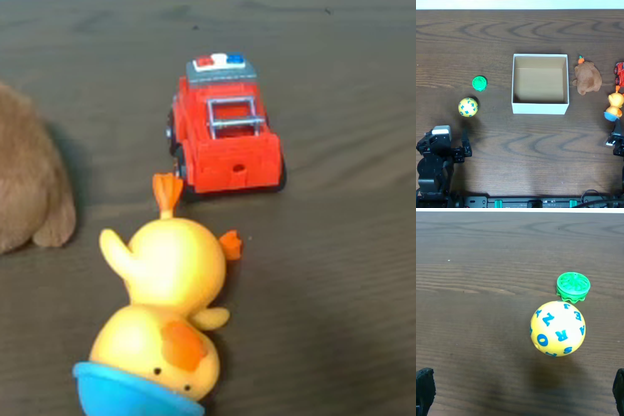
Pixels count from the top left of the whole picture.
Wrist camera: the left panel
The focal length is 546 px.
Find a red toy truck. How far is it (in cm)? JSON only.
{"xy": [225, 136], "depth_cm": 30.4}
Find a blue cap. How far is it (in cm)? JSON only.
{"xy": [140, 403], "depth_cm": 20.2}
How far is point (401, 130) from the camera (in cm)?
39.0
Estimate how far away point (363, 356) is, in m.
0.26
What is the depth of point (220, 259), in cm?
26.2
